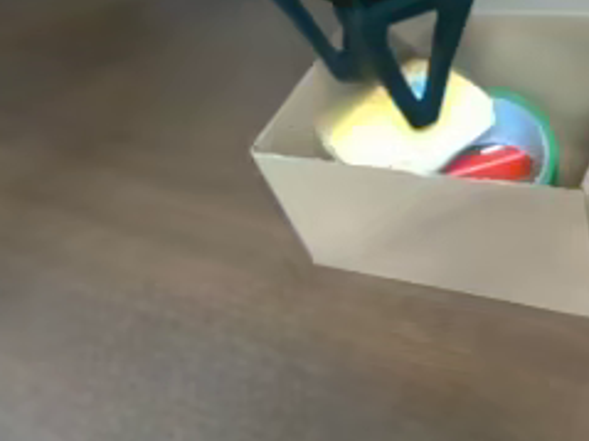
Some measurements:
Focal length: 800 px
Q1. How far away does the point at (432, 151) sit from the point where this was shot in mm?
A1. 426 millimetres.

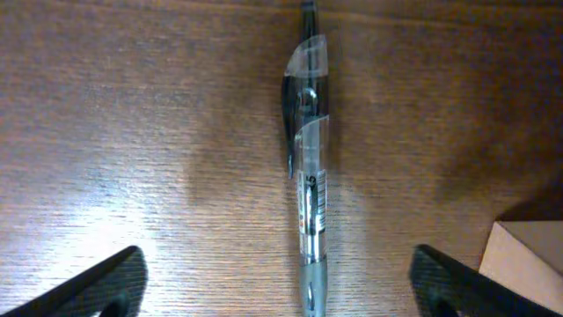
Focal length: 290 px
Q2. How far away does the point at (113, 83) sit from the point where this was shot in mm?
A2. 97 millimetres.

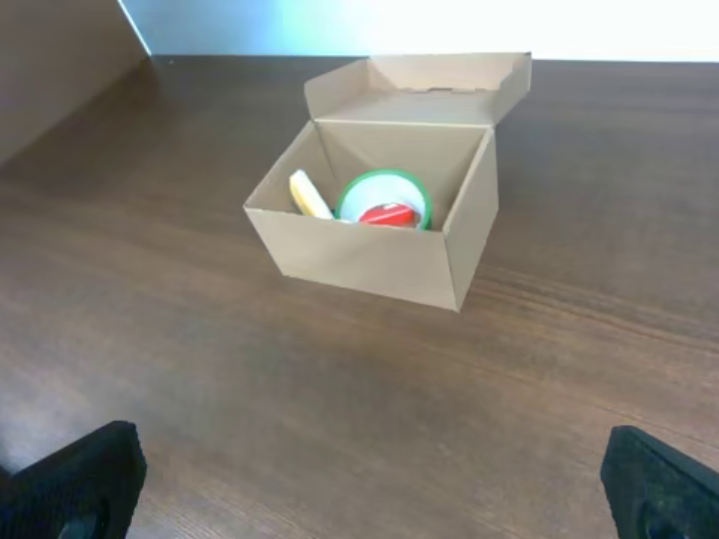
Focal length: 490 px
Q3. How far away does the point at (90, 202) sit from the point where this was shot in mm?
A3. 715 millimetres.

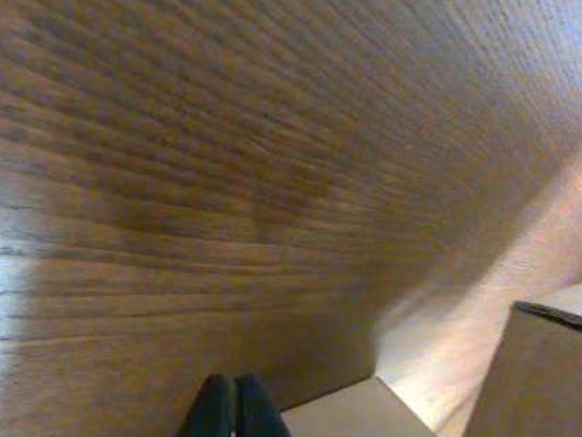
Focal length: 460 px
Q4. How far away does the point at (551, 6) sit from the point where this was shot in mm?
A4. 162 millimetres.

